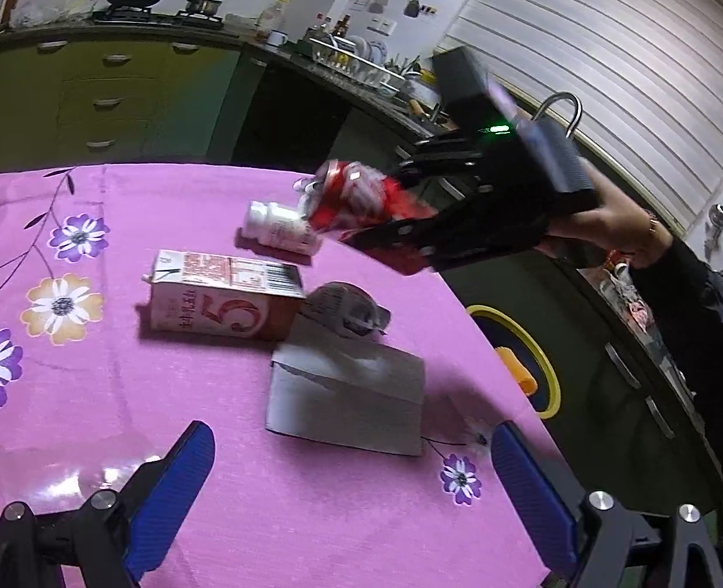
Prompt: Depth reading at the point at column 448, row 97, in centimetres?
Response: 16.9

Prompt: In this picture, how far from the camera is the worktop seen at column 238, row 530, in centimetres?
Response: 16.9

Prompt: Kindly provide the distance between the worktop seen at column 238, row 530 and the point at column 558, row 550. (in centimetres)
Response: 18.1

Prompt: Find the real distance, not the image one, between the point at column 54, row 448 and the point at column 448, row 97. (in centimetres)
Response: 30.4

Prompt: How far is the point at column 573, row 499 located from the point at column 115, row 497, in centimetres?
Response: 11.3

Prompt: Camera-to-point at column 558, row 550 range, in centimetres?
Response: 5.9

